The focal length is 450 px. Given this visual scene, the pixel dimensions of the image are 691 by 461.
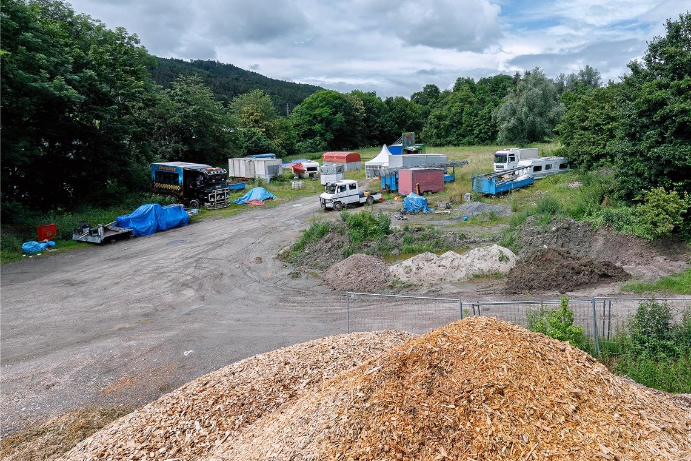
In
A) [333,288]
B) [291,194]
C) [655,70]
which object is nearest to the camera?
[333,288]

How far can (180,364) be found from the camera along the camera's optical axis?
34.7 ft

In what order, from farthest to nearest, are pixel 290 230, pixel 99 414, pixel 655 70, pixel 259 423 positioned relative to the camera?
pixel 290 230 > pixel 655 70 > pixel 99 414 > pixel 259 423

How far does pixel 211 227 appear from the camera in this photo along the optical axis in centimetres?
2630

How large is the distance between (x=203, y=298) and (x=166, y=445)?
9927 millimetres

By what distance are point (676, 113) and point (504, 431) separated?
17.8 metres

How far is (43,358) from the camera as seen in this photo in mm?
11266

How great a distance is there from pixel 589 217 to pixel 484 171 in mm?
19891

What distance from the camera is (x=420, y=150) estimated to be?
5903cm

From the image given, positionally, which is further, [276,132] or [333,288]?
[276,132]

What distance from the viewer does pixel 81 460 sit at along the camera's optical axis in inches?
239

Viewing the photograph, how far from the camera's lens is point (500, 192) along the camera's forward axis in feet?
103

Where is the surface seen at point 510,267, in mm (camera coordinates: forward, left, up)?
(16359, -5973, -1348)

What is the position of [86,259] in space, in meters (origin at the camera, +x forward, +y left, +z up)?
(20.05, 11.48, -1.30)

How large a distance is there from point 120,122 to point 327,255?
19.1 metres

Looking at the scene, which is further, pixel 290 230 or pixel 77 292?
pixel 290 230

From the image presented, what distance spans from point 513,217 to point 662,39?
9707mm

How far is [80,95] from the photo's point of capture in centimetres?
2328

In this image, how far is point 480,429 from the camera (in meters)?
4.92

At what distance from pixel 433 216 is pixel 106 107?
20816 millimetres

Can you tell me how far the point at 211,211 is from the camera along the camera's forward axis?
31062 mm

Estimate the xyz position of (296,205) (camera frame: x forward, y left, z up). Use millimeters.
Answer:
(32781, 3535, 1779)

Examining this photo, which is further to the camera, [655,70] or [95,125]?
[95,125]
